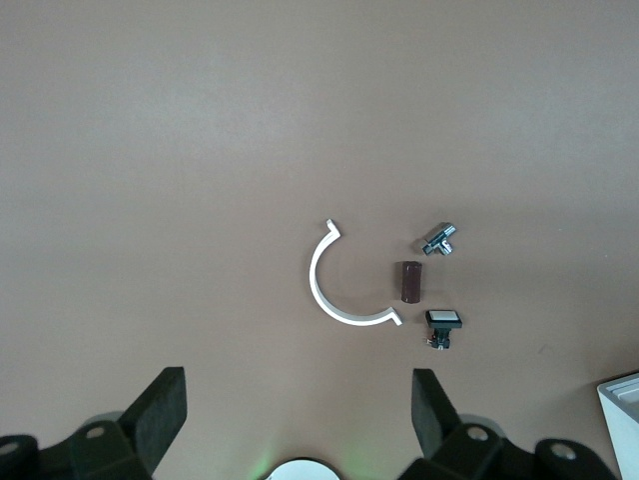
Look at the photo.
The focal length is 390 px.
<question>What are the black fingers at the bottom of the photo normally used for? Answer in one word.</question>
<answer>Gripping</answer>
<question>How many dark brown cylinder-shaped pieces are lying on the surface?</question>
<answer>There is one dark brown cylinder-shaped piece.</answer>
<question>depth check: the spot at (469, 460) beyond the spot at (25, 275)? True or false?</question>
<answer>false</answer>
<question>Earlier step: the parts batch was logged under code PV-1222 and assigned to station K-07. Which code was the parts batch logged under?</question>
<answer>The parts batch was logged under code PV-1222.</answer>
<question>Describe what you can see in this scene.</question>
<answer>Several small parts lie close together on a plain beige-grey surface, including a white curved piece, a dark brown cylinder, a shiny metal fitting and a small black part with a pale top. Black gripper fingers reach in from the bottom corners, and part of a pale container shows at the right edge.</answer>
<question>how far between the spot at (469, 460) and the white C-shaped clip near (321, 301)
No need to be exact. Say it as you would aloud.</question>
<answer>fifty-two centimetres</answer>
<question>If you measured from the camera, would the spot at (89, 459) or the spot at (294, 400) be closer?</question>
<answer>the spot at (89, 459)</answer>
